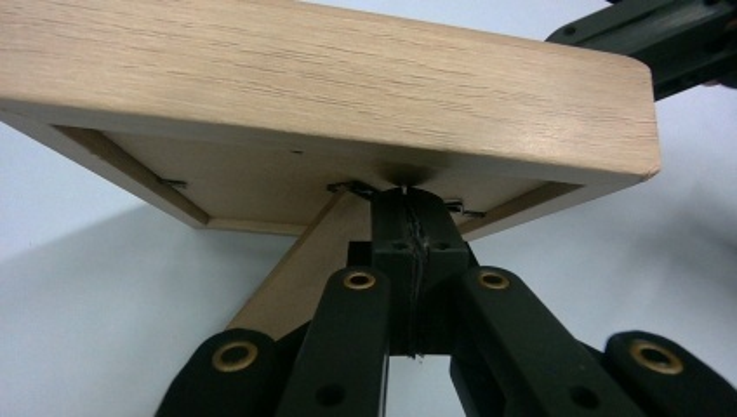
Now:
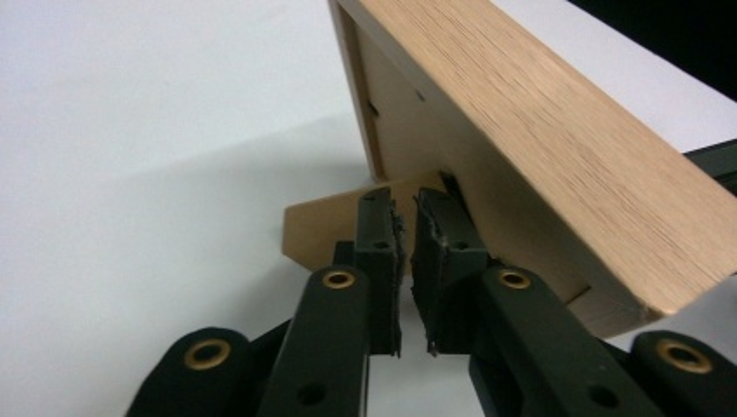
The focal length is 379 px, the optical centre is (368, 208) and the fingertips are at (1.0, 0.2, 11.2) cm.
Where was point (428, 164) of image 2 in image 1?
[313, 179]
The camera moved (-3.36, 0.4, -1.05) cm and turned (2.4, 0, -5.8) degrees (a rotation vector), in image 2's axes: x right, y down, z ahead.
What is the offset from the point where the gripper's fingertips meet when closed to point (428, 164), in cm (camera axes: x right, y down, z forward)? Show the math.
Same point in image 1: (313, 179)
Lens distortion: small
Corrected for the turn = (313, 179) rotated by (-2.4, 0, 5.8) degrees = (316, 190)
Parallax in x = 316 − 428 = -112 px
Pixels from centre = 316 − 368 = -52 px
Depth = (focal length × move right − pixels from centre × move ahead) ÷ parallax = (379 × (-3.36) − (-52) × (-1.05)) ÷ (-112) = (-1273.44 − 54.6) ÷ (-112) = -1328.04 ÷ (-112) = 11.9 cm
Right of the camera = (x − centre x) × depth ÷ focal length = (428 − 368) × 11.9 ÷ 379 = 1.9 cm
Down from the camera = (y − centre y) × depth ÷ focal length = (164 − 208) × 11.9 ÷ 379 = -1.4 cm
From the fingertips = (right, down, depth) − fingertips = (1.9, -1.4, 11.9) − (1.0, 0.2, 11.2) = (0.9, -1.6, 0.7) cm
Would the fingertips close on that exact spot? maybe
